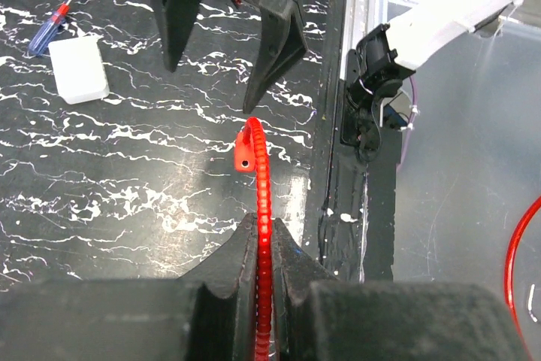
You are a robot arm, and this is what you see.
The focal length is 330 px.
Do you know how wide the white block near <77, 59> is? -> My estimate is 7.3 cm.
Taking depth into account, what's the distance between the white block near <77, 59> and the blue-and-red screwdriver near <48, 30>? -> Estimated: 8.2 cm.
